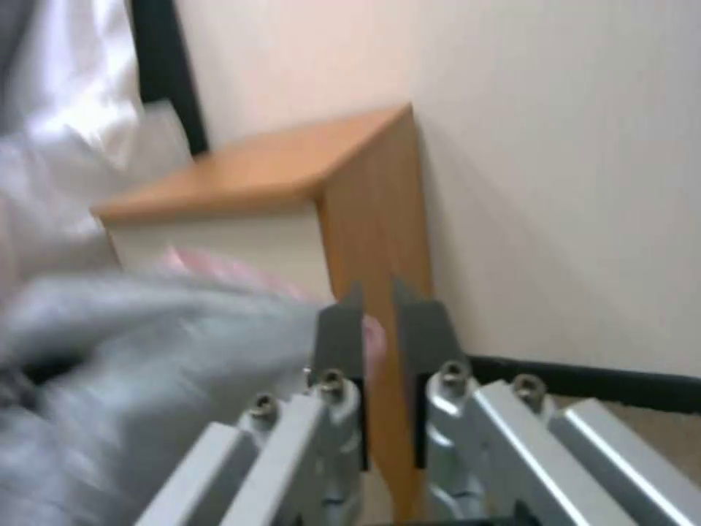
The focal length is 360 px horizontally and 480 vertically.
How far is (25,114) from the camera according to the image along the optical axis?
603mm

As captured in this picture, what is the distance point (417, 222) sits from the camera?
62.4 centimetres

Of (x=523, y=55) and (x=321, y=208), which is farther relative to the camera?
(x=523, y=55)

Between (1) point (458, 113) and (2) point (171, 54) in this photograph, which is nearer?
(1) point (458, 113)

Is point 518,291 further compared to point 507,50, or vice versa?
point 518,291

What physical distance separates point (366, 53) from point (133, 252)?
0.441 meters

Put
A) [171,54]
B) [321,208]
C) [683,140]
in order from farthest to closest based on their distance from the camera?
[171,54], [683,140], [321,208]

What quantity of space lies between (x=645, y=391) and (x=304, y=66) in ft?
2.479

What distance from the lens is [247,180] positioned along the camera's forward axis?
395 millimetres

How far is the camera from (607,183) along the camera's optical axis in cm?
53.7

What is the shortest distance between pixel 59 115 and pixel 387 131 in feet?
1.817

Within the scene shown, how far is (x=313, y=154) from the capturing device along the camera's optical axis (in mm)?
428

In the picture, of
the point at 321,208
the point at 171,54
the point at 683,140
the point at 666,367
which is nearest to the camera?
the point at 321,208

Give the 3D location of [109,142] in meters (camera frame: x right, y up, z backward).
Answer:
(-0.408, 0.154, -0.597)

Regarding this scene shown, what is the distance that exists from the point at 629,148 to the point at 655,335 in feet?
0.825

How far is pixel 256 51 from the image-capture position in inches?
27.51

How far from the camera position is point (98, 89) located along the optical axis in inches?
24.95

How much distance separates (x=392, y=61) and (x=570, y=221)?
356 millimetres

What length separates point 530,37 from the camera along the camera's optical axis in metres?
0.513

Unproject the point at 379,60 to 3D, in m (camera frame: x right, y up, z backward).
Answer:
(0.050, 0.263, -0.611)

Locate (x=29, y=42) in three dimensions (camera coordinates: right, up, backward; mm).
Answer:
(-545, 283, -602)

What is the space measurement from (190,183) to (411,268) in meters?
0.351

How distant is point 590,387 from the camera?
0.659m
